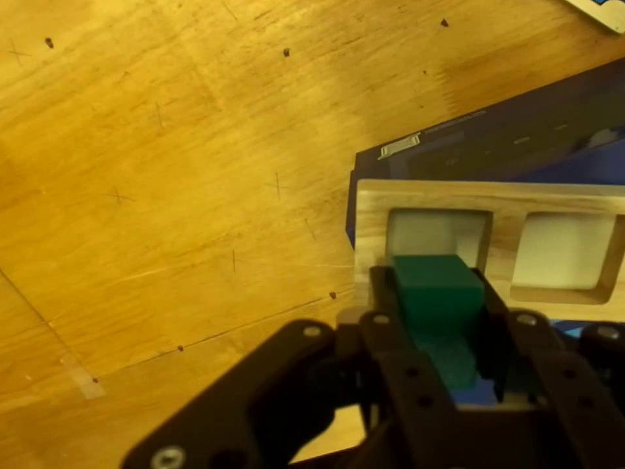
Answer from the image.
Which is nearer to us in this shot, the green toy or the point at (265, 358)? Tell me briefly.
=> The point at (265, 358) is closest.
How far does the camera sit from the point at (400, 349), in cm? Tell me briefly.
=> Its depth is about 10.6 cm.
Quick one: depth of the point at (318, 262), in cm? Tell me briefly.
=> About 33.9 cm from the camera.
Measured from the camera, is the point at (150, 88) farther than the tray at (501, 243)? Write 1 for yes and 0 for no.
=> 1
